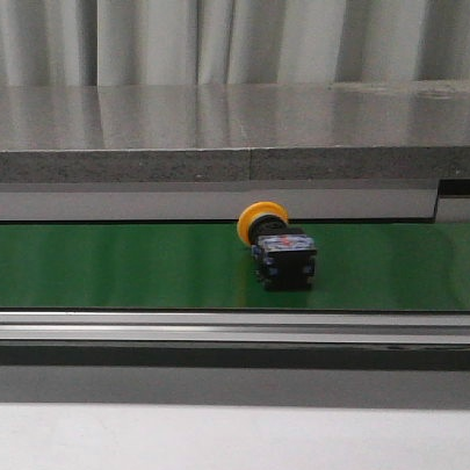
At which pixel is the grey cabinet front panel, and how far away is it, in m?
(301, 204), 0.680 m
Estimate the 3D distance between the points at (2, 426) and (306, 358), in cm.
22.0
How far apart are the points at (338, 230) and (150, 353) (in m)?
0.184
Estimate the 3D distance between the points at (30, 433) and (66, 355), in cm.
8.8
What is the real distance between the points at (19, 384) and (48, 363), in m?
0.030
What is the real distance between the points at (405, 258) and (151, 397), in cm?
21.0
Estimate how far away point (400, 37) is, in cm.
119.4
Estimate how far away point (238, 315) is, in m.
0.356
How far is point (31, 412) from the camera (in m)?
0.373
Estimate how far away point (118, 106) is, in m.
1.252
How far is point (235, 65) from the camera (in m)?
1.206
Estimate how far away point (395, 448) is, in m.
0.336
